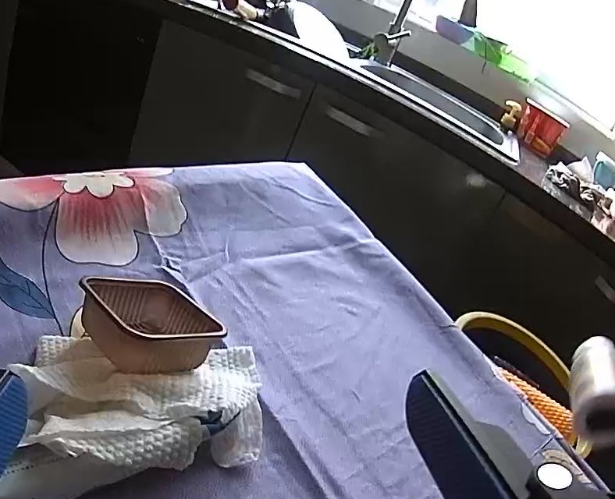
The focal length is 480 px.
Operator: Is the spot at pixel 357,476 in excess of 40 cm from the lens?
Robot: No
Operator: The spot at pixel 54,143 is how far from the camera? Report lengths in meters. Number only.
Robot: 1.261
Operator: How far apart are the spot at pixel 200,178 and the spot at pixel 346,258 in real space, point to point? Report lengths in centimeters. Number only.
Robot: 15.2
